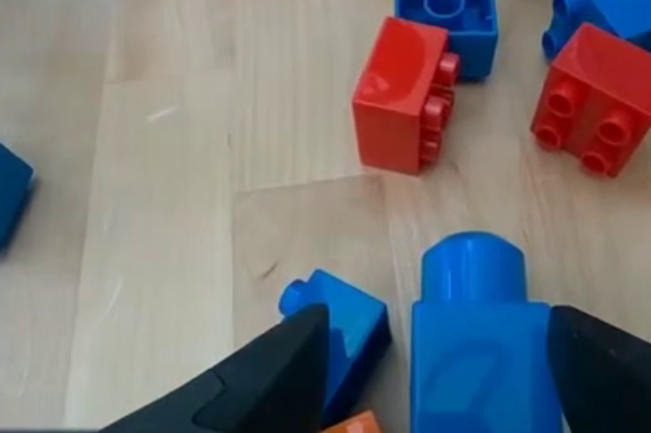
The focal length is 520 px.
Q: Hit the tall blue brick located at (483,360) from its right side, as seen in the image: would it move toward the picture's middle? Return JSON.
A: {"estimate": "yes"}
Q: Would it be a mistake to describe the tall blue brick located at (483,360) as being to the right of the smaller blue brick located at (342,329) in this photo? Return JSON.
A: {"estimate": "no"}
